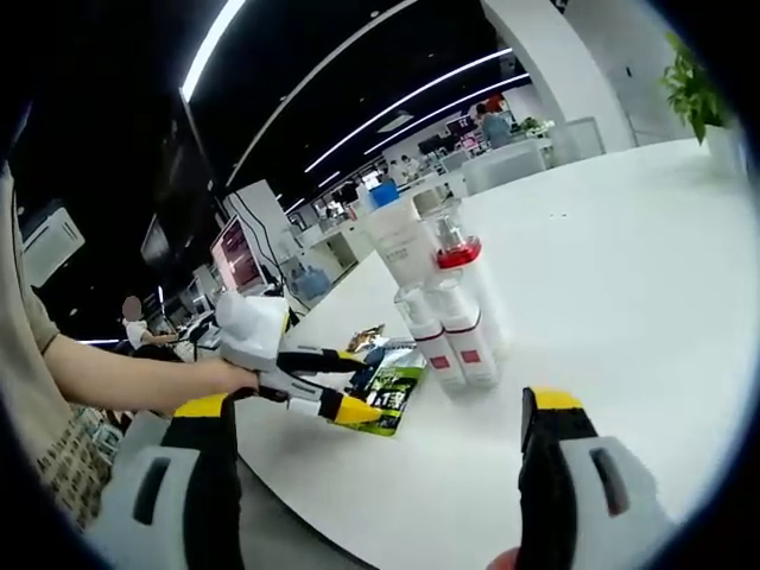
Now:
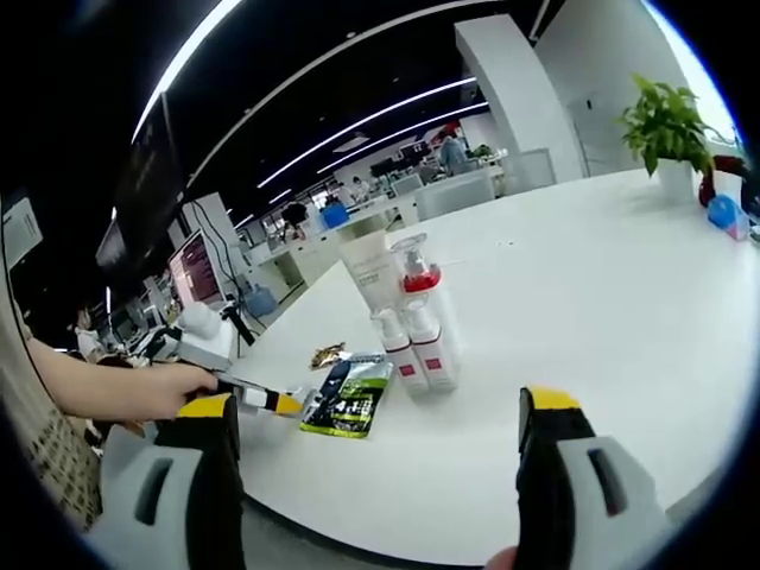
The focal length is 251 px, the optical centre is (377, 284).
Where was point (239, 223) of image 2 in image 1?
[290, 208]
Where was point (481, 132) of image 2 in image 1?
[526, 105]
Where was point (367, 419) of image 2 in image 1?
[397, 415]
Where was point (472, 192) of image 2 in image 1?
[521, 165]
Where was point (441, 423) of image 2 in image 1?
[474, 426]
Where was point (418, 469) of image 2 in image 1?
[440, 480]
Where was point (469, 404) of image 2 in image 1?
[510, 406]
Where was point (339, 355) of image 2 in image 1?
[375, 340]
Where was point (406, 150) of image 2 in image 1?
[452, 125]
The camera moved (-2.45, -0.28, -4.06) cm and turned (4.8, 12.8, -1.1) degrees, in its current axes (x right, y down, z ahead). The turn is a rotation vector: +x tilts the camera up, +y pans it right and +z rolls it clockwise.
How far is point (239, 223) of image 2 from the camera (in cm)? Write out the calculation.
Match in image 1: (290, 208)
Lens distortion: too large to triangulate
Depth by eye ≈ 517.1 cm
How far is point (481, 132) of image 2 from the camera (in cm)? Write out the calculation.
Match in image 1: (526, 105)
Lens distortion: too large to triangulate
Depth by eye ≈ 457.5 cm
